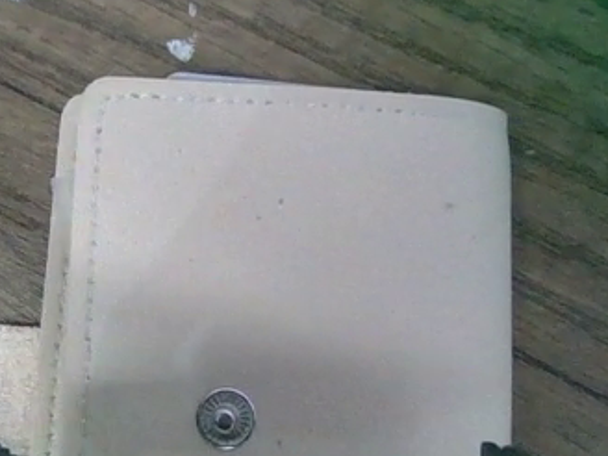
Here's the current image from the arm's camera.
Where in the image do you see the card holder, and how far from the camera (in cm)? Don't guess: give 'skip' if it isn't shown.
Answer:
(x=280, y=271), 11 cm
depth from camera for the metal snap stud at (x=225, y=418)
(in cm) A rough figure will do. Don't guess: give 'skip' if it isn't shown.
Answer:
Around 11 cm
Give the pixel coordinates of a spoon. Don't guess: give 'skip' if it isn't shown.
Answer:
skip
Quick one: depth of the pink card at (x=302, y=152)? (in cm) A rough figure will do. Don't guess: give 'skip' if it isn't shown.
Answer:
skip
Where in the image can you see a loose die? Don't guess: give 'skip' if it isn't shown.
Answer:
skip
